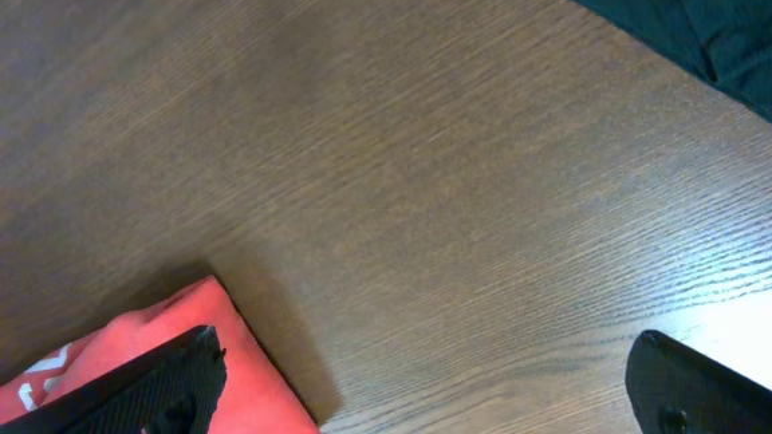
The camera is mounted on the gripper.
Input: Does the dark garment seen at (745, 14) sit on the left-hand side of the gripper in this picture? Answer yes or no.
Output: no
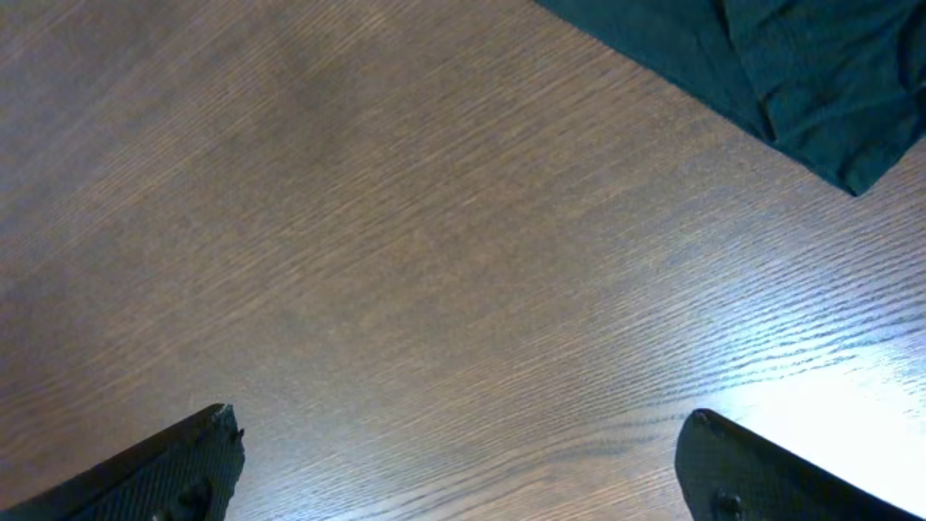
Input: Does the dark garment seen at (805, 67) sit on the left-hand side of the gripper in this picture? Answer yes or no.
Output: no
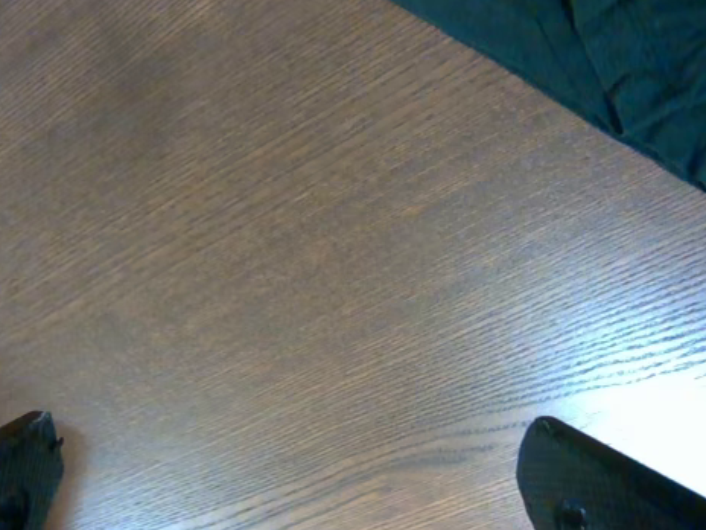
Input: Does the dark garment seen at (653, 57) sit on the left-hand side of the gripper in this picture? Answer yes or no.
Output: no
